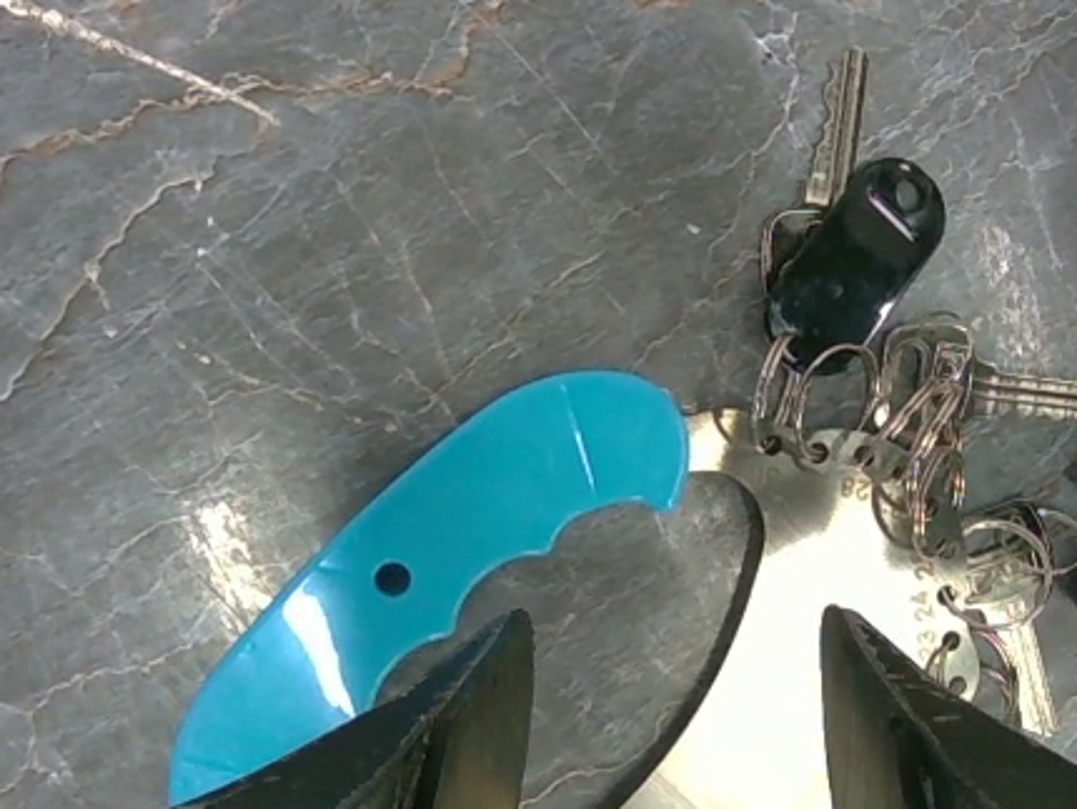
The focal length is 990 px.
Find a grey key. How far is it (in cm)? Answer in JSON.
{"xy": [835, 154], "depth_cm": 19.1}
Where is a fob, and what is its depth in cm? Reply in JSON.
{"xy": [840, 286], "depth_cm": 18.8}
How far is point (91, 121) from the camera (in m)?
0.158
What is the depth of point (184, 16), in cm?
16.1
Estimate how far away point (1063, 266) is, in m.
0.207
